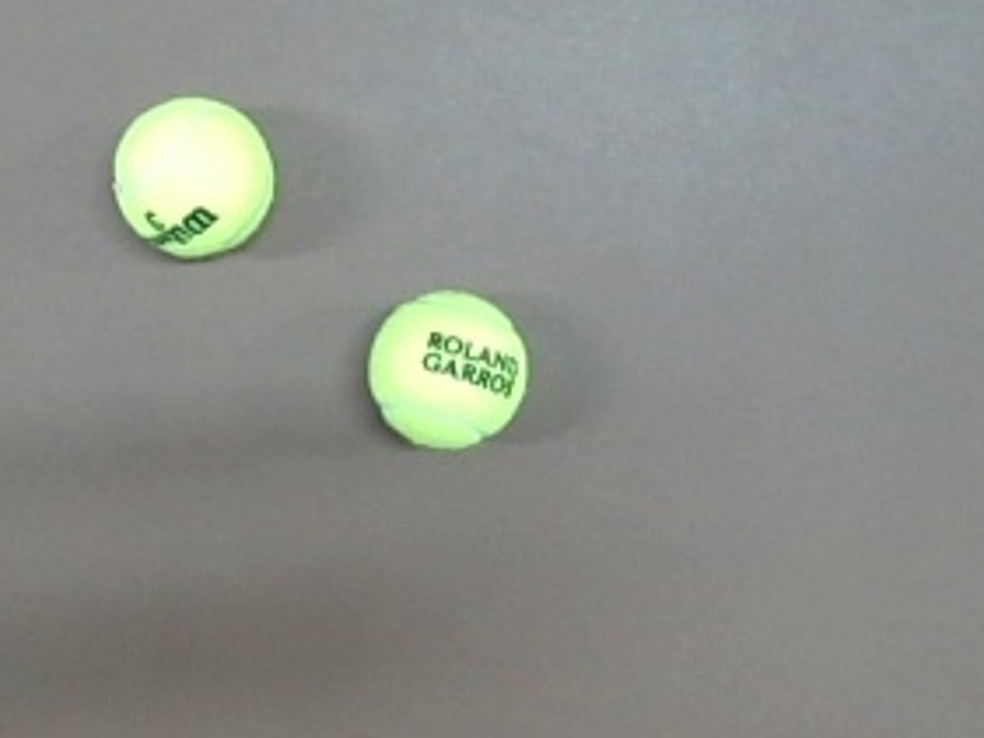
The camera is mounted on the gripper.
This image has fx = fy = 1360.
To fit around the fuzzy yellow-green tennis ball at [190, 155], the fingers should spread 6.5 cm.
